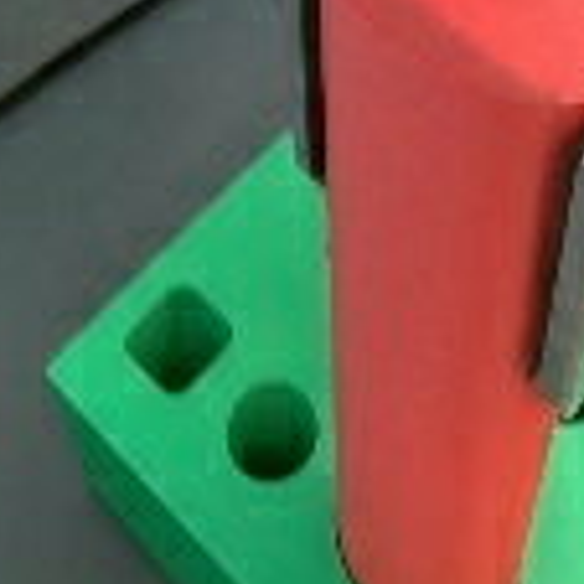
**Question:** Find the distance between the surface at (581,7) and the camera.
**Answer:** 12.4 centimetres from the camera.

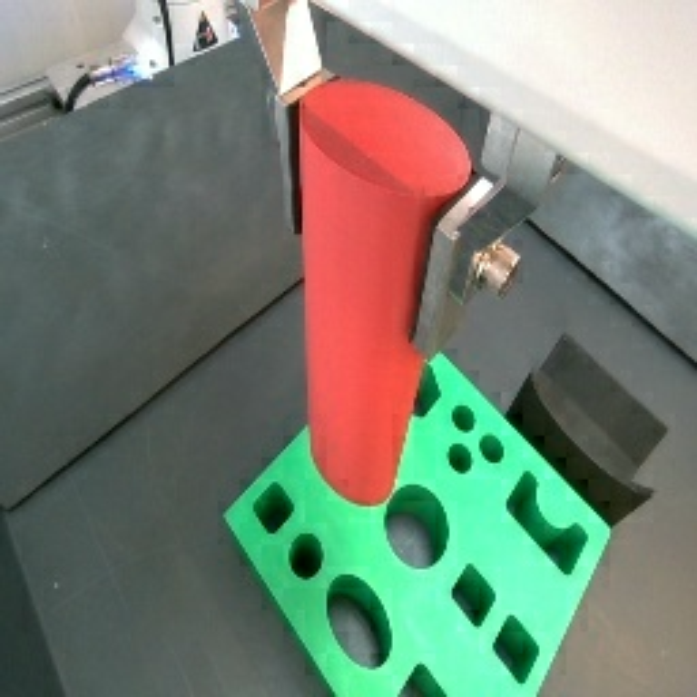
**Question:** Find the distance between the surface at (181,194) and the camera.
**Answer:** 42.8 centimetres from the camera.

